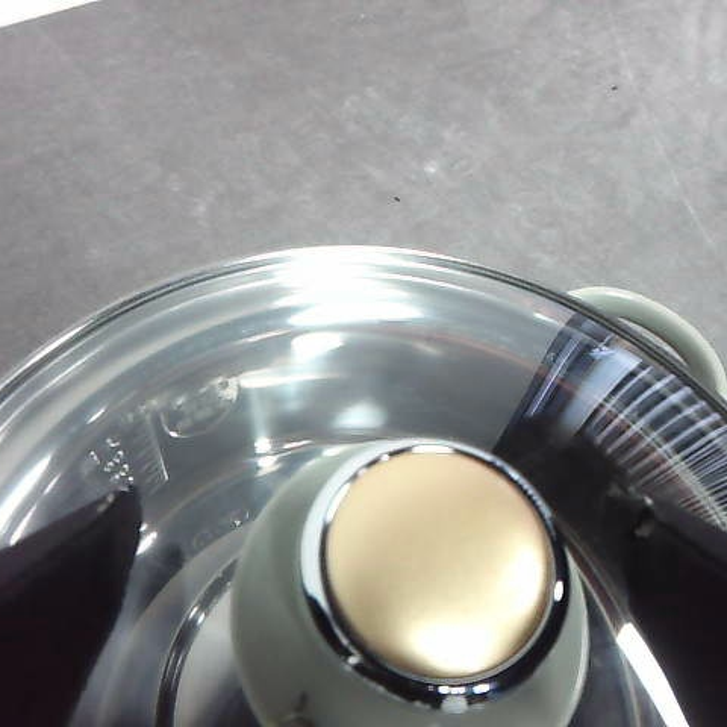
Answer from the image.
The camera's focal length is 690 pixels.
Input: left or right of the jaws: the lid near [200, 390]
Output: For alignment with the lid near [200, 390], the direction of travel is left.
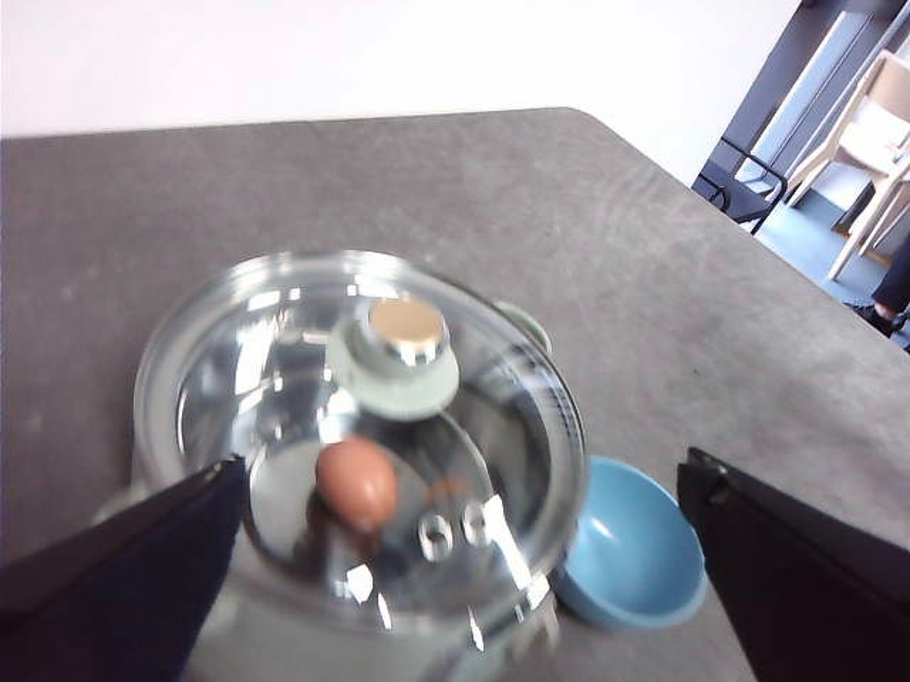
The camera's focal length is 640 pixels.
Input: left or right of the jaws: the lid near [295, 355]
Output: For alignment with the lid near [295, 355], the direction of travel is left.
